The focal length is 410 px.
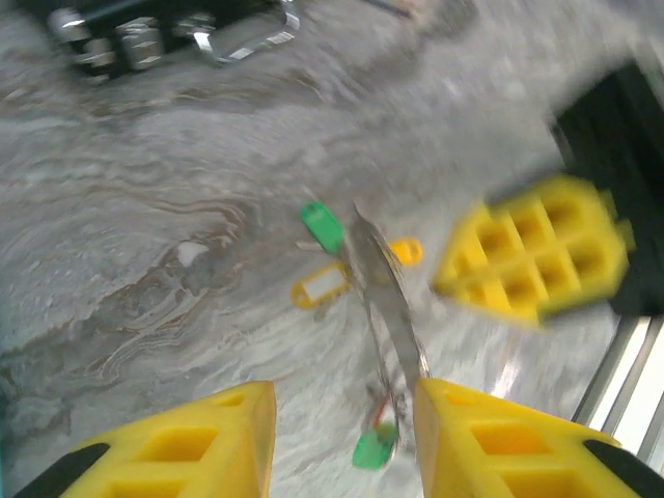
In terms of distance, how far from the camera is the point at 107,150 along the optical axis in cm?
32.3

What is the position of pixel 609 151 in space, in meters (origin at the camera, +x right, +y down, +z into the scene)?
(0.095, -0.034, 0.140)

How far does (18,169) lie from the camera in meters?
0.30

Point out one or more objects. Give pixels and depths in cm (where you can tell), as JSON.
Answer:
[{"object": "keyring", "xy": [386, 301]}, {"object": "green tag", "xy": [324, 227], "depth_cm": 32.4}, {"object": "yellow-headed key", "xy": [320, 285], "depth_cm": 30.7}]

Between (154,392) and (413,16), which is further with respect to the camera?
(413,16)

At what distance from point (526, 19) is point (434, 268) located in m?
0.36

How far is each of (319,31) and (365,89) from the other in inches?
3.37

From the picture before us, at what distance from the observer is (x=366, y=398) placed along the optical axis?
280mm

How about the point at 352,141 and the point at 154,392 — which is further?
the point at 352,141

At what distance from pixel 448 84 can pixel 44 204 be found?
37.5 cm

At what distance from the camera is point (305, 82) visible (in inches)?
15.12

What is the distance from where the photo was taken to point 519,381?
301 millimetres

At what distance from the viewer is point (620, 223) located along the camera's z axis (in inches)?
5.27

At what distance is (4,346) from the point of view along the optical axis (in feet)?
0.84

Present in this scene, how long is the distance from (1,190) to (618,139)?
37.9cm

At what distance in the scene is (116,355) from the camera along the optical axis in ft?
0.87

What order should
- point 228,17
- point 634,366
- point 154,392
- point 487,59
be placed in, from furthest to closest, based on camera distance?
point 487,59
point 228,17
point 634,366
point 154,392

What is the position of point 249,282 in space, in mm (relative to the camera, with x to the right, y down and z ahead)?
(-64, 24, 299)
